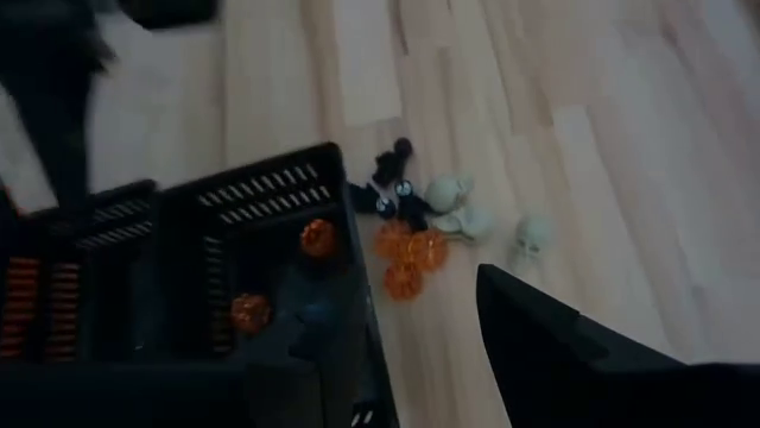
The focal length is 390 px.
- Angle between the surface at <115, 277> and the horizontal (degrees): 1
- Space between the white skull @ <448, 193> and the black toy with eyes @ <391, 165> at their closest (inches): 0.9
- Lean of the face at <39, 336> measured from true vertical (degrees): 9
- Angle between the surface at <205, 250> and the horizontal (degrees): 78
